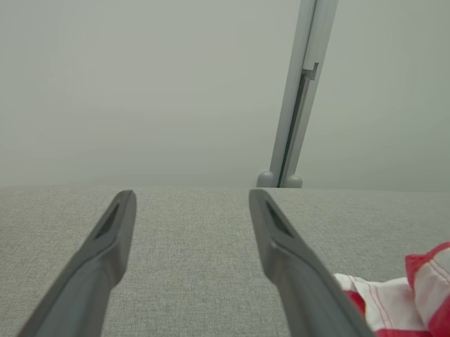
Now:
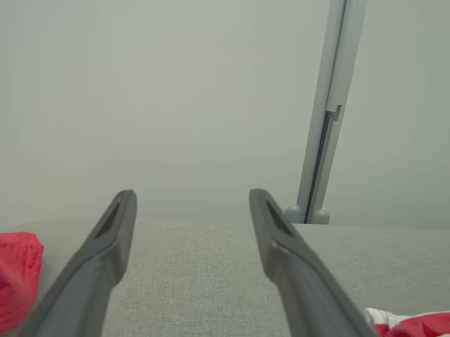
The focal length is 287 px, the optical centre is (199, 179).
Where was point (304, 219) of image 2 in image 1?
[277, 183]
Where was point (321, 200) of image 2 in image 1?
[294, 165]
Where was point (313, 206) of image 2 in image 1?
[287, 171]
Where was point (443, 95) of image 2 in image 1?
[423, 55]
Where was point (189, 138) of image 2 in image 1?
[156, 98]
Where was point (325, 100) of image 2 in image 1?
[302, 58]
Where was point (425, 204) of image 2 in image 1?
[396, 169]
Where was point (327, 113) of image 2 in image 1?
[304, 72]
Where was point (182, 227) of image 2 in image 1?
[144, 192]
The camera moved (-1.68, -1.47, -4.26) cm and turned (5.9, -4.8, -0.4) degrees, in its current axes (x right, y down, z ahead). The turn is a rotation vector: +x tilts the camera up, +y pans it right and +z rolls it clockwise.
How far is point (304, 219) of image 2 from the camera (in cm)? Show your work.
In image 1: (277, 183)
Lens distortion: small
With the camera's turn undone = (277, 183) rotated by (-5.9, 4.8, 0.4) degrees = (304, 214)
Parallax in y = 214 - 219 = -5 px, too small to triangulate
Depth by eye ≈ 76.8 cm
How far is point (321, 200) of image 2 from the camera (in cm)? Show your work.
In image 1: (294, 165)
Lens distortion: small
With the camera's turn undone = (294, 165) rotated by (-5.9, 4.8, 0.4) degrees = (322, 195)
Parallax in y = 195 - 200 = -5 px, too small to triangulate
Depth by eye ≈ 72.9 cm
